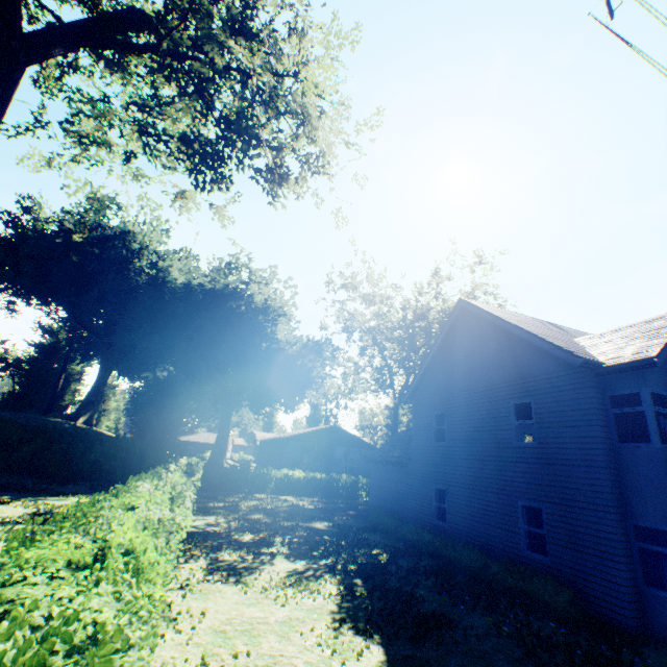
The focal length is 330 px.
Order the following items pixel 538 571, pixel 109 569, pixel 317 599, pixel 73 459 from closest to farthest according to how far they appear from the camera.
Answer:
1. pixel 109 569
2. pixel 317 599
3. pixel 538 571
4. pixel 73 459

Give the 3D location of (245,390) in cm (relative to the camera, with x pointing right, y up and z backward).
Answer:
(-1093, -705, -4141)

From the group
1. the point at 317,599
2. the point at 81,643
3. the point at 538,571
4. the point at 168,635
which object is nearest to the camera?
the point at 81,643

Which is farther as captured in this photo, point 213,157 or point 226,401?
point 226,401

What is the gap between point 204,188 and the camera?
29.3 feet

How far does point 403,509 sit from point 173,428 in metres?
19.0

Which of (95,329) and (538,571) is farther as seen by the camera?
(95,329)

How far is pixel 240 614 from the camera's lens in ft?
23.4

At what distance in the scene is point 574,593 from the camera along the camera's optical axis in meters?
9.06

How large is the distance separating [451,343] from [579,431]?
7.54 meters

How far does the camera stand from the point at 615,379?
33.5 feet

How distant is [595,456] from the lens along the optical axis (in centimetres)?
979

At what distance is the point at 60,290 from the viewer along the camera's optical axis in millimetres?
37750

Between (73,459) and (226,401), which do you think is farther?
(226,401)

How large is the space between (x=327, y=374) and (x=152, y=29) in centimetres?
3373

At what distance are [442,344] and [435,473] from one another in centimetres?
652

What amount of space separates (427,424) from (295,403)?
27133 mm

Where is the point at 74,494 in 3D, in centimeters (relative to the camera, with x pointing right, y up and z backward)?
(-1388, -863, -1788)

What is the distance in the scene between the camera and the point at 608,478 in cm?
944

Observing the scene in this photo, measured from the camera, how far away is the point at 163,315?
36.9 m

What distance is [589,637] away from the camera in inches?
309

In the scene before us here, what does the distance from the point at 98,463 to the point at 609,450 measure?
3098cm

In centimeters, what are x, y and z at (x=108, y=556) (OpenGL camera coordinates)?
(-212, -210, -315)
